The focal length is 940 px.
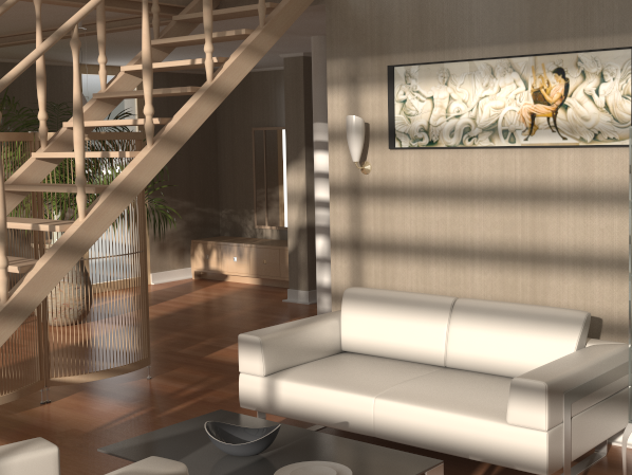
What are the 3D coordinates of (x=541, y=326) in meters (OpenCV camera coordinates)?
(1.08, 0.43, 4.45)

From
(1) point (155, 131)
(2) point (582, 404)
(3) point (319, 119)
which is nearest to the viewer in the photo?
(2) point (582, 404)

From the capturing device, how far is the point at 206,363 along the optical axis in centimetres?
675

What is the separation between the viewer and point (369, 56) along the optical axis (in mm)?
5547

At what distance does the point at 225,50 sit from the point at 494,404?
17.4 feet

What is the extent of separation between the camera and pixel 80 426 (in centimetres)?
533

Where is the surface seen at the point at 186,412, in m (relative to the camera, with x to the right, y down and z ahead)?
(-0.75, 1.01, 5.55)

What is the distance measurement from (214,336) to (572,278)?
3617 millimetres

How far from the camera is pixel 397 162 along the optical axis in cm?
548

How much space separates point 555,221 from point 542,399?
1363mm

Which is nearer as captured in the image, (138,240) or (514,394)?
(514,394)

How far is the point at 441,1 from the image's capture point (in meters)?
5.18

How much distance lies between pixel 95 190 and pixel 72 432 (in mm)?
1450

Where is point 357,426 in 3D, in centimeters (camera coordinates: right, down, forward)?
(20, 88, 441)

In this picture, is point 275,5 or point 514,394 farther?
point 275,5

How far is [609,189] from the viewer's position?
4.64 metres

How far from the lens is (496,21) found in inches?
196

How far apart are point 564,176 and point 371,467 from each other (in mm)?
1980

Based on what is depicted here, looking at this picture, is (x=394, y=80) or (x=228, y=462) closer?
(x=228, y=462)

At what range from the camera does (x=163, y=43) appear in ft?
19.1

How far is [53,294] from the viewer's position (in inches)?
320

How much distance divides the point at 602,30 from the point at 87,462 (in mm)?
3338

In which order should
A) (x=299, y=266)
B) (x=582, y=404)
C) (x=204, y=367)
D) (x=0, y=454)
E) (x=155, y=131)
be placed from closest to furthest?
1. (x=0, y=454)
2. (x=582, y=404)
3. (x=204, y=367)
4. (x=299, y=266)
5. (x=155, y=131)
